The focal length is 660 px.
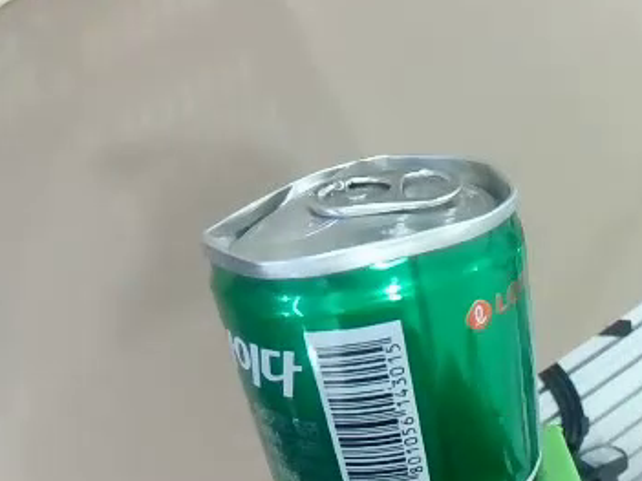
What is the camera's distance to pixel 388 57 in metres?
0.373

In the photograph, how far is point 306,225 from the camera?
0.330 feet

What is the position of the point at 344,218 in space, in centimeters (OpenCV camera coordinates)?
(0.3, -0.3, 9.9)

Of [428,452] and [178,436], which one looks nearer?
[428,452]

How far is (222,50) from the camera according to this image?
0.349 metres

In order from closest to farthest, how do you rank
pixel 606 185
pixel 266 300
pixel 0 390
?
pixel 266 300 < pixel 0 390 < pixel 606 185

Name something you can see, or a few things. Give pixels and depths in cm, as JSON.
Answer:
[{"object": "can", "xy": [386, 474], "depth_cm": 9.9}]

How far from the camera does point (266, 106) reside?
1.172 ft

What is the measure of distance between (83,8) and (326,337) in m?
0.301

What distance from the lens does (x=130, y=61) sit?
336mm

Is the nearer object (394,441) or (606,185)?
(394,441)

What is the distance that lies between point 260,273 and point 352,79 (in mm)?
292

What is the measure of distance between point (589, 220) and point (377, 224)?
365 millimetres

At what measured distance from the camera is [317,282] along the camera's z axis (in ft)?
0.299

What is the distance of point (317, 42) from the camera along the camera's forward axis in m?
0.362

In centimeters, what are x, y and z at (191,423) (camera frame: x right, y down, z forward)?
(-7.3, 10.0, 35.4)

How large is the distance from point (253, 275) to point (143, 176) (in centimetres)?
26.4

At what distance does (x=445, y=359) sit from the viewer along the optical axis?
9.3cm
